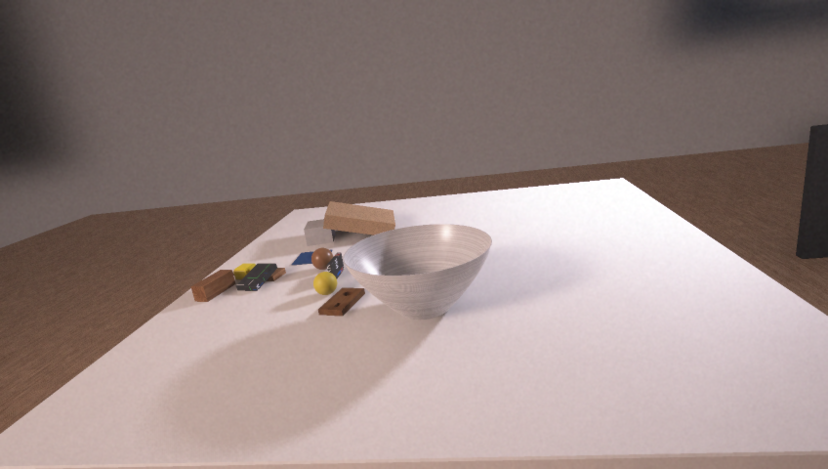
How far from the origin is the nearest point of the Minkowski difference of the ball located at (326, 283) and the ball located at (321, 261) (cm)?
8.8 centimeters
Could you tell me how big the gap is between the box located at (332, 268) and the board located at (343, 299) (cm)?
5.5 centimeters
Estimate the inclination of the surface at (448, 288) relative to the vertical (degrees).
34 degrees
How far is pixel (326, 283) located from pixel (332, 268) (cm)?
6.8 centimeters
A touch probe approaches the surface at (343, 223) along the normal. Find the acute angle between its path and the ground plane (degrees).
0 degrees
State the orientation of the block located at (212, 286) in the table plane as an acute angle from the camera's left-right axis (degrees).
71 degrees
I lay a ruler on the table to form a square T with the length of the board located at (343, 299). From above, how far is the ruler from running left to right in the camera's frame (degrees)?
22 degrees
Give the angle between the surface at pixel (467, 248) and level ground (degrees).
58 degrees
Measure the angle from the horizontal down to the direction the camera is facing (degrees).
17 degrees
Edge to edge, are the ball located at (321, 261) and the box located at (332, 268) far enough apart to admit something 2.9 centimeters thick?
Nope
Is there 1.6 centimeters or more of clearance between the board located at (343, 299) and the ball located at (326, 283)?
Nope
